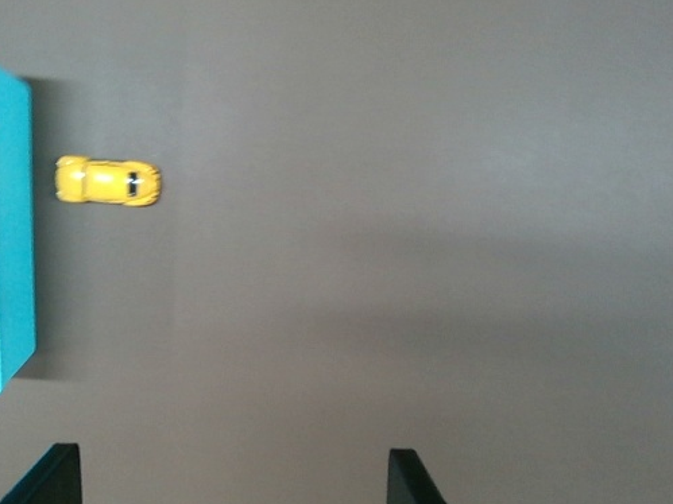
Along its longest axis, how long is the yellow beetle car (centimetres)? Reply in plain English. 10.7 cm.
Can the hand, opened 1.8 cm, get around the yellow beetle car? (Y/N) N.
